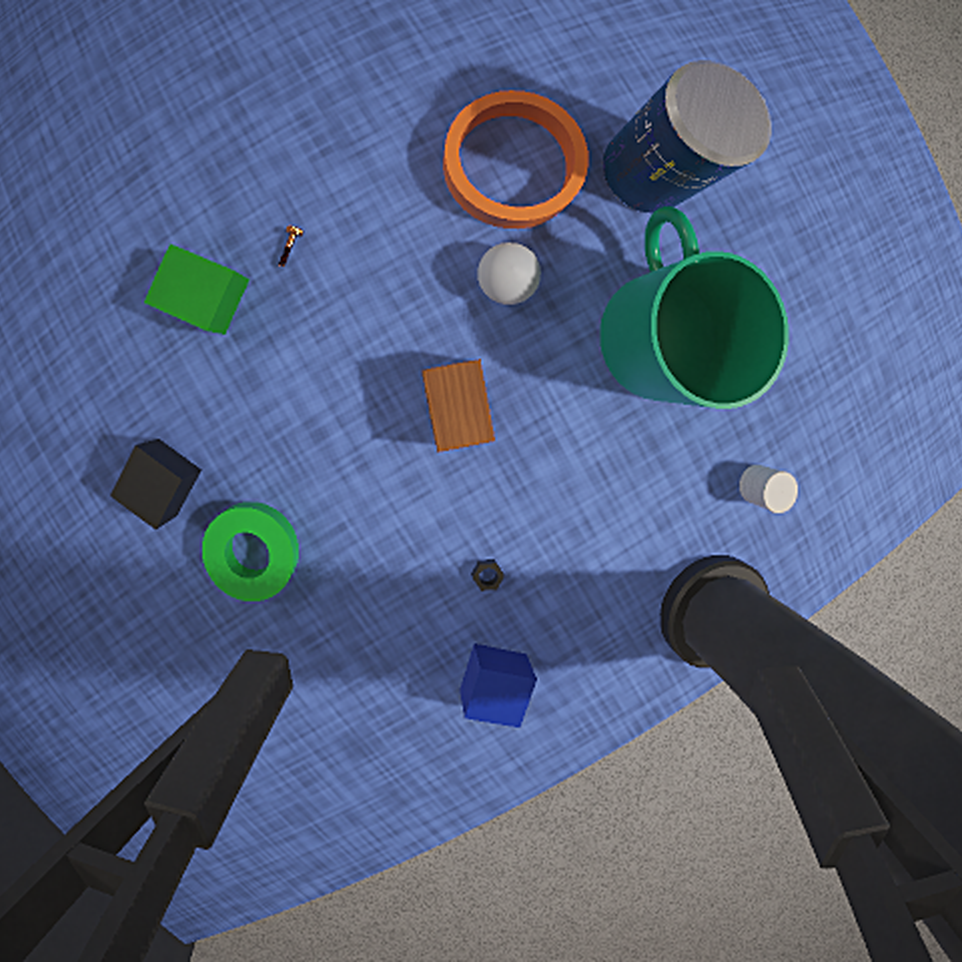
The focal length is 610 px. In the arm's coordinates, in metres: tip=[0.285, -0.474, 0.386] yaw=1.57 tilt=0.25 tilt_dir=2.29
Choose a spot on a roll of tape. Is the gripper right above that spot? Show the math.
Roll of tape: at (239, 574)
Spot straight below the gripper: (440, 453)
Offset right in the picture ~ -0.139 m
Offset up in the picture ~ -0.078 m
Picture right, in the arm's axes = (cos(yaw), sin(yaw)) = (cos(1.57), sin(1.57)) = (0.001, 1.000)
Picture up, in the arm's axes = (-sin(yaw), cos(yaw)) = (-1.000, 0.001)
Move = offset right * picture right + offset up * picture up = -0.139 * (0.001, 1.000) + (-0.078) * (-1.000, 0.001) = (0.078, -0.139) m
Goal = tip + move = (0.285, -0.474) + (0.078, -0.139) = (0.363, -0.613) m
Length of the move = sqrt(0.078**2 + (-0.139)**2) = 0.159 m
Lined up (within 0.02 m)? 0.159 >= 0.02, so no
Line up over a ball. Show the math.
Ball: at (510, 273)
Spot straight below the gripper: (440, 453)
Offset right in the picture ~ 0.037 m
Offset up in the picture ~ 0.115 m
Picture right, in the arm's axes = (cos(yaw), sin(yaw)) = (cos(1.57), sin(1.57)) = (0.001, 1.000)
Picture up, in the arm's axes = (-sin(yaw), cos(yaw)) = (-1.000, 0.001)
Move = offset right * picture right + offset up * picture up = 0.037 * (0.001, 1.000) + 0.115 * (-1.000, 0.001) = (-0.115, 0.037) m
Goal = tip + move = (0.285, -0.474) + (-0.115, 0.037) = (0.170, -0.437) m
Length of the move = sqrt((-0.115)**2 + 0.037**2) = 0.121 m
Lined up before the move (within 0.02 m)? 0.121 >= 0.02, so no
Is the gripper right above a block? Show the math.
Block: at (457, 405)
Spot straight below the gripper: (440, 453)
Offset right in the picture ~ 0.008 m
Offset up in the picture ~ 0.034 m
Picture right, in the arm's axes = (cos(yaw), sin(yaw)) = (cos(1.57), sin(1.57)) = (0.001, 1.000)
Picture up, in the arm's axes = (-sin(yaw), cos(yaw)) = (-1.000, 0.001)
Move = offset right * picture right + offset up * picture up = 0.008 * (0.001, 1.000) + 0.034 * (-1.000, 0.001) = (-0.034, 0.008) m
Goal = tip + move = (0.285, -0.474) + (-0.034, 0.008) = (0.251, -0.466) m
Length of the move = sqrt((-0.034)**2 + 0.008**2) = 0.035 m
Lined up (within 0.02 m)? 0.035 >= 0.02, so no
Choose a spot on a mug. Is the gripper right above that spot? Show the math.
Mug: at (696, 325)
Spot straight below the gripper: (440, 453)
Offset right in the picture ~ 0.178 m
Offset up in the picture ~ 0.094 m
Picture right, in the arm's axes = (cos(yaw), sin(yaw)) = (cos(1.57), sin(1.57)) = (0.001, 1.000)
Picture up, in the arm's axes = (-sin(yaw), cos(yaw)) = (-1.000, 0.001)
Move = offset right * picture right + offset up * picture up = 0.178 * (0.001, 1.000) + 0.094 * (-1.000, 0.001) = (-0.094, 0.178) m
Goal = tip + move = (0.285, -0.474) + (-0.094, 0.178) = (0.191, -0.296) m
Length of the move = sqrt((-0.094)**2 + 0.178**2) = 0.201 m
Lined up (within 0.02 m)? 0.201 >= 0.02, so no
